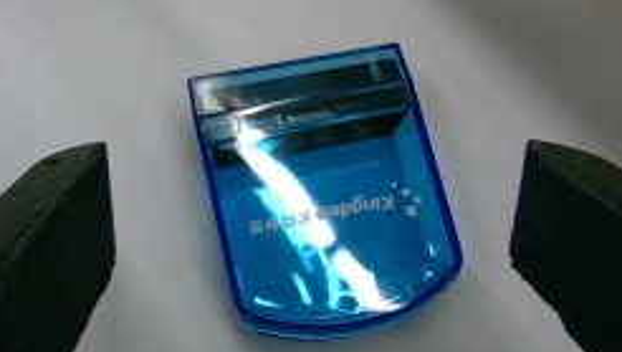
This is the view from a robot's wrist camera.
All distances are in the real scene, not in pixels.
### Say how far the spot at pixel [335, 143] is from the spot at pixel [322, 21].
roughly 4.9 centimetres

### Tell me how far into the scene the spot at pixel [137, 67] sits, measured from the camera.
roughly 14.2 centimetres

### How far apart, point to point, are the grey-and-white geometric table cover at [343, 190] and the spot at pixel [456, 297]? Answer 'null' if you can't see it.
null

